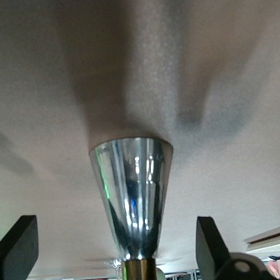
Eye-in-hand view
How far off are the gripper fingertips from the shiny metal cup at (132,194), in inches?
Roughly 1.6 in.
